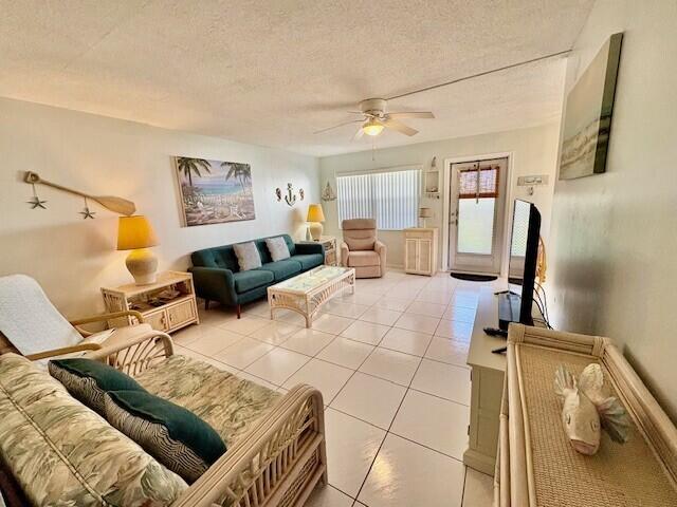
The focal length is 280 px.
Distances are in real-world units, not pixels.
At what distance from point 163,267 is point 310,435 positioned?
2.88m

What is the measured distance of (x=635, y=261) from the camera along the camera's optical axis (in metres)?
0.84

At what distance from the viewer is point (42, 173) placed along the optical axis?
2.34 meters

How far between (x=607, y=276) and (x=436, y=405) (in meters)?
1.22

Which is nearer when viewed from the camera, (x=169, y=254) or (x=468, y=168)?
(x=169, y=254)

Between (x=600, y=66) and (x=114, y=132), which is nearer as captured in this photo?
(x=600, y=66)

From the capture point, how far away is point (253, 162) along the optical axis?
430 centimetres

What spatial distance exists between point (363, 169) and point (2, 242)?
466 centimetres

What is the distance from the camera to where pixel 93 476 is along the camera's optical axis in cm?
59

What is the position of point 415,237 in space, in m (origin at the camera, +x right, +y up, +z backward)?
(1.30, 0.28, -4.67)

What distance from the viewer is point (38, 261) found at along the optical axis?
2.34 metres

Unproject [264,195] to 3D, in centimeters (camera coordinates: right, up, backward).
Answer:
(-121, 95, -454)

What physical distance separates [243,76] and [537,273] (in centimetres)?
317

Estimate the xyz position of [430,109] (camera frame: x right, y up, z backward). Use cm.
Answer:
(96, 151, -288)

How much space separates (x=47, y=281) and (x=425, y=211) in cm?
466

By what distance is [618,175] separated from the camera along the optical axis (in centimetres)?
98

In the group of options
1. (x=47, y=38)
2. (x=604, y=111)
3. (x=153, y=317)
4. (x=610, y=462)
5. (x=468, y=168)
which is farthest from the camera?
(x=468, y=168)

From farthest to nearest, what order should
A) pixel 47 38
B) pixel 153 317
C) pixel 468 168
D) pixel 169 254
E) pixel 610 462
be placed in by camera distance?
1. pixel 468 168
2. pixel 169 254
3. pixel 153 317
4. pixel 47 38
5. pixel 610 462

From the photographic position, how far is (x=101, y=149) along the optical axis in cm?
268

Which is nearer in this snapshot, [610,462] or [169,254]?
[610,462]

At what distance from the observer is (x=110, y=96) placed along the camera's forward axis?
223 centimetres

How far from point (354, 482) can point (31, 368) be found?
1408 mm

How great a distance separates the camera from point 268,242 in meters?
4.26
